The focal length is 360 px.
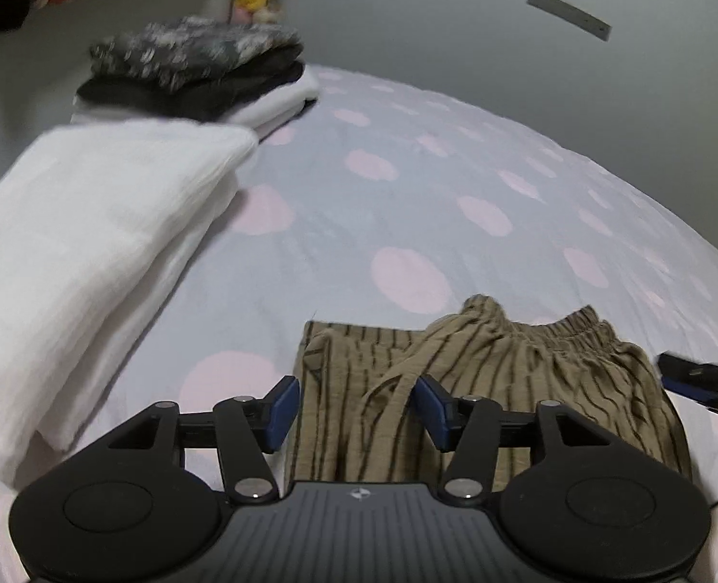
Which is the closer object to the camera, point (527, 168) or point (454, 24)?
point (527, 168)

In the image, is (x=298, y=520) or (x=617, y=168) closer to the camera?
(x=298, y=520)

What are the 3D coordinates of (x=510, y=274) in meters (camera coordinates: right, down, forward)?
(0.150, -0.017, 0.334)

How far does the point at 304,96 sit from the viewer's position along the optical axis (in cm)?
50.5

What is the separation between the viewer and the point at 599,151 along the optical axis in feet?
4.573

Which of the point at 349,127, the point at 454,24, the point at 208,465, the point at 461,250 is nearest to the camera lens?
the point at 208,465

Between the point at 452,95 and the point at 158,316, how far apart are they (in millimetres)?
1743

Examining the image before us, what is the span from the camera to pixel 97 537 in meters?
0.036

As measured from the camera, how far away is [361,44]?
4.899 feet

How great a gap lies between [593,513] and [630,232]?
0.698 m

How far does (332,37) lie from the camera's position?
1.505 meters

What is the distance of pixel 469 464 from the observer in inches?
2.63

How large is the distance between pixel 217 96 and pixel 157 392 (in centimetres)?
27.3

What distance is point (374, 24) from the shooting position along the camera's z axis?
4.592ft

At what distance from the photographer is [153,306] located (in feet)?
0.708

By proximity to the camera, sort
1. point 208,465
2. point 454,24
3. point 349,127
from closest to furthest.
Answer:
point 208,465 < point 349,127 < point 454,24

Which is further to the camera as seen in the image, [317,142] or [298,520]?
[317,142]

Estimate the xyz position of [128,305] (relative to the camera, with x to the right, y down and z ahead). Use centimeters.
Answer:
(-14.4, 0.8, 19.0)

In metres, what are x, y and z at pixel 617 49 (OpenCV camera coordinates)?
(1.219, -1.151, 1.047)

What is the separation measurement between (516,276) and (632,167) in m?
1.726

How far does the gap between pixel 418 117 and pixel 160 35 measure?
1.615 ft

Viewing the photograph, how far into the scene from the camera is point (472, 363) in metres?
0.189

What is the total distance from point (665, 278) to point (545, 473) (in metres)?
0.625
